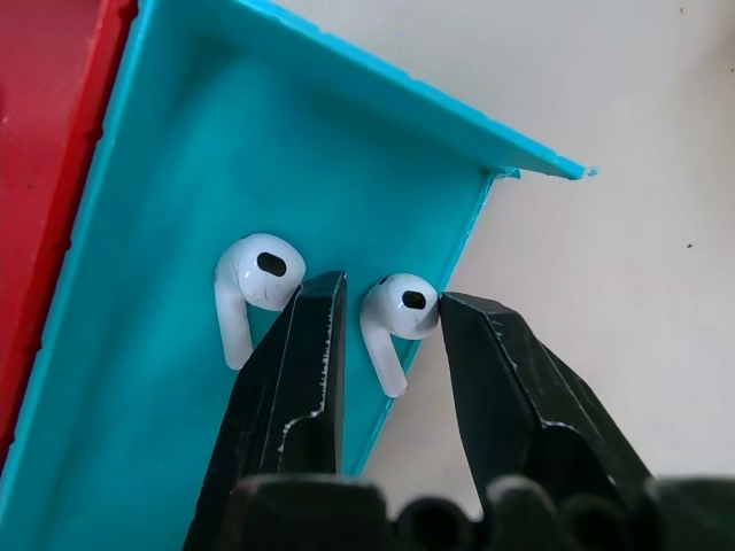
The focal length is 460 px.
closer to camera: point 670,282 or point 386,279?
point 386,279

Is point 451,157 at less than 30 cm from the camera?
yes

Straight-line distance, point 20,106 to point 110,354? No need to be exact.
about 5 cm

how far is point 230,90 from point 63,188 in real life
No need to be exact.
about 4 cm

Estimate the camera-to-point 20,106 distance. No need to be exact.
about 8 cm

